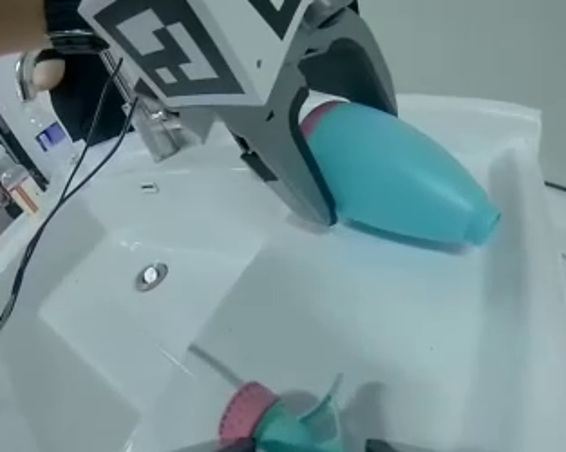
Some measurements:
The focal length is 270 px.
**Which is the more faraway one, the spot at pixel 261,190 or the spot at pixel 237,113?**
The spot at pixel 261,190

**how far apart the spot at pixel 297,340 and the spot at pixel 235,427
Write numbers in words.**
Sixty-seven millimetres

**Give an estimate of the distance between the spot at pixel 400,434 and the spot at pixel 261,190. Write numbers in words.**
Three hundred thirteen millimetres

